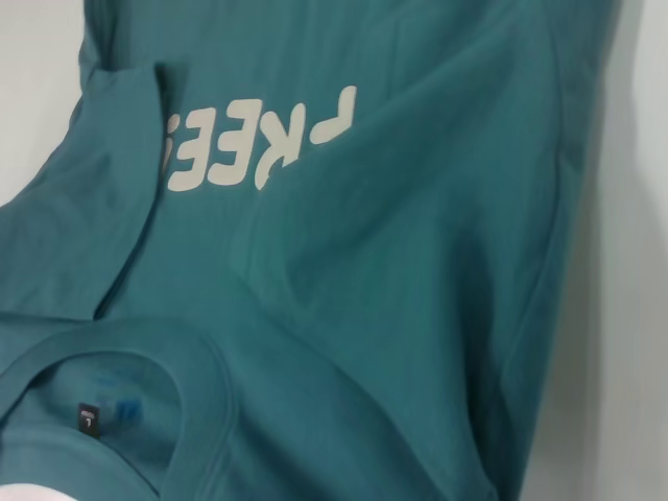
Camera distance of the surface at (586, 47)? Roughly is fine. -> ~26 centimeters
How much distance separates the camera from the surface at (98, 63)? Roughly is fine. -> ~47 centimeters
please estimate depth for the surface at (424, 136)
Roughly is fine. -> ~27 centimeters
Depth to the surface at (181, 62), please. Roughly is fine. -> ~42 centimeters
